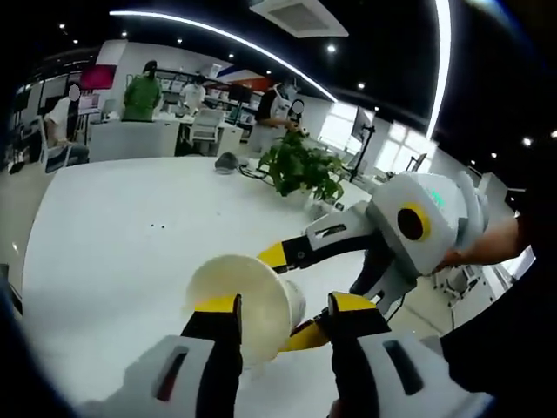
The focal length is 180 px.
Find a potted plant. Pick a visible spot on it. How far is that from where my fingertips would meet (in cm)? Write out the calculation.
Where the fingertips would meet: at (279, 280), depth ≈ 12.4 cm
Potted plant: at (302, 169), depth ≈ 72.8 cm
Ahead = object depth - fingertip depth = 72.8 - 12.4 = 60.4 cm
Right of the fingertips ≈ 8.1 cm
Down from the fingertips ≈ -21.1 cm
Straight-line distance = sqrt(ahead^2 + right^2 + down^2) = sqrt(60.4^2 + 8.1^2 + (-21.1)^2) = 64.5 cm
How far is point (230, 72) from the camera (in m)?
4.35
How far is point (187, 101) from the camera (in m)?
2.97
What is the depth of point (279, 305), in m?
0.10
